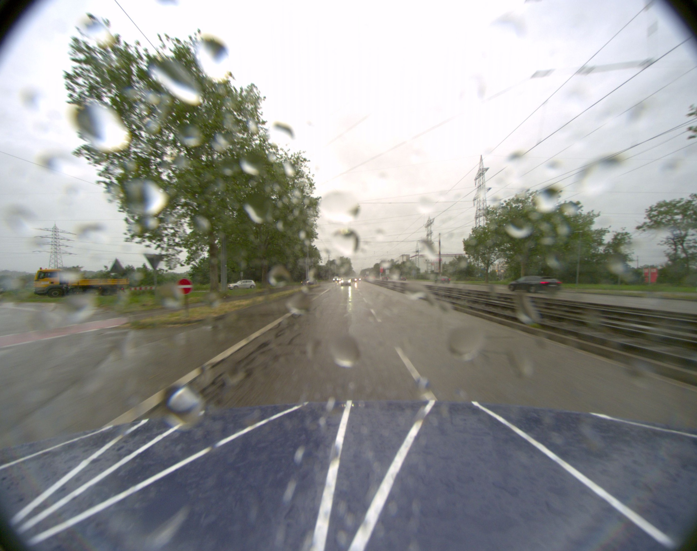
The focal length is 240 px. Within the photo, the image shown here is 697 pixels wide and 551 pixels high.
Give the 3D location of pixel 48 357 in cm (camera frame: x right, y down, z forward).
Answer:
(-699, 183, 568)

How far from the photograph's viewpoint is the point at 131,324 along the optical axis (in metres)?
9.56

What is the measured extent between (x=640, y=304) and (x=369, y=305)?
47.2ft

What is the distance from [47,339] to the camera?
299 inches

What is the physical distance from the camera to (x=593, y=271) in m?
45.0

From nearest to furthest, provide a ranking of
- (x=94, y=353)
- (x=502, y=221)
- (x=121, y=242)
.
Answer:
(x=94, y=353)
(x=121, y=242)
(x=502, y=221)

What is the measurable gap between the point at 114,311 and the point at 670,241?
6497 cm

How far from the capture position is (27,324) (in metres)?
10.4

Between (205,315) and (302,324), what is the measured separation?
454cm

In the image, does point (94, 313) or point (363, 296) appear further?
point (363, 296)

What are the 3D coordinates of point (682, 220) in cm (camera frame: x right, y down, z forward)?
(4663, -803, 3427)

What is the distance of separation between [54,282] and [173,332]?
95.5 feet

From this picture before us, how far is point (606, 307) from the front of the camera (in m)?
10.4

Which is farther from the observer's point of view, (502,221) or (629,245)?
(629,245)

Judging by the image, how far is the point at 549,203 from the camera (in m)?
36.2

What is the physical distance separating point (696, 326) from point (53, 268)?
145ft

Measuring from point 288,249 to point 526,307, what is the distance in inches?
857

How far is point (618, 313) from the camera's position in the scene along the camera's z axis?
9829 millimetres

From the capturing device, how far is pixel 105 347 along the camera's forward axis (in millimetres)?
6281

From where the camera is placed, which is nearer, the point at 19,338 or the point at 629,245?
the point at 19,338

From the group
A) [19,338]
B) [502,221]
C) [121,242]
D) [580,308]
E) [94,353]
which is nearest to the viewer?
[94,353]

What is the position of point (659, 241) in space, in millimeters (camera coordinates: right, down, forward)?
(47584, -5679, 37664)

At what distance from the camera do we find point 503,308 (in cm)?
1201
